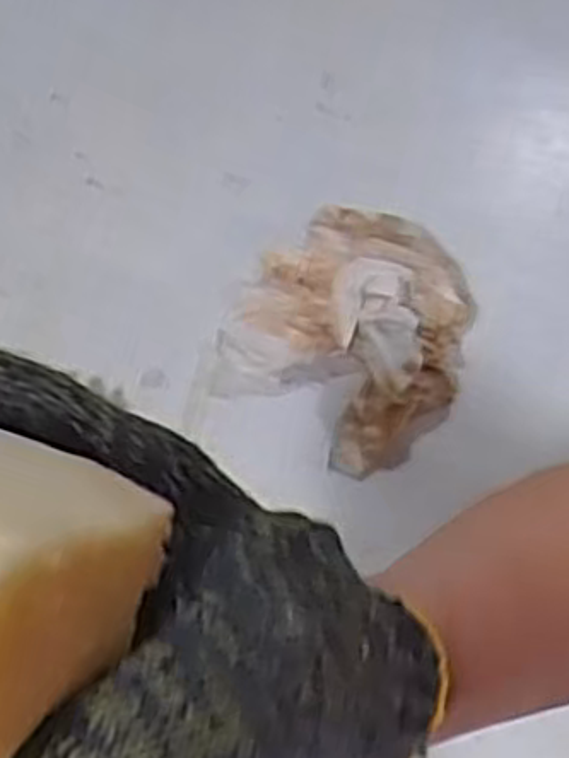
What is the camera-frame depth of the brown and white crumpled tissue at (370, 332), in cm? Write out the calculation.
Opposite edges: (457, 261), (328, 467)
Actual size across the line of sight: about 14.6 cm
Size in the image = sqrt((457 - 328)^2 + (467 - 261)^2) = 243 px
Focal length: about 1080 px
Distance from the camera = focal length * actual size / size in the image = 1080 * 14.6 / 243 = 64.9 cm
